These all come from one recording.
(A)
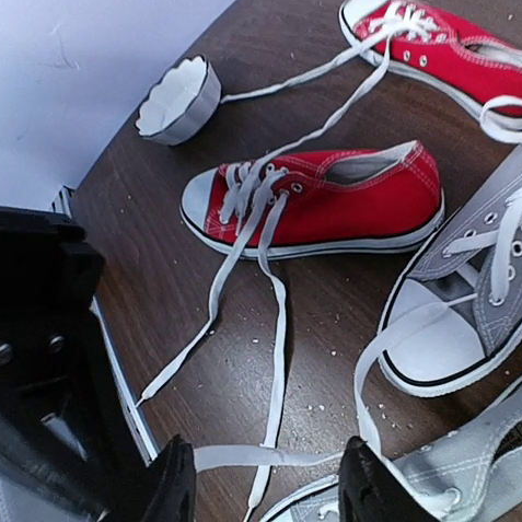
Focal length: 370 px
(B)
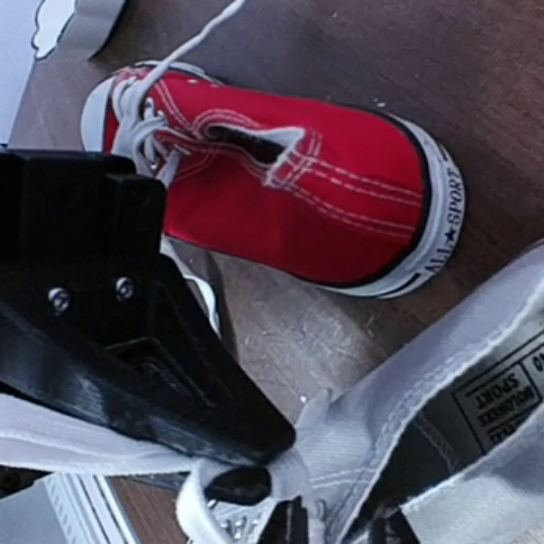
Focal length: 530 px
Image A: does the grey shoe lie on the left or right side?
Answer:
right
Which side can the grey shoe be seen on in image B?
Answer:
right
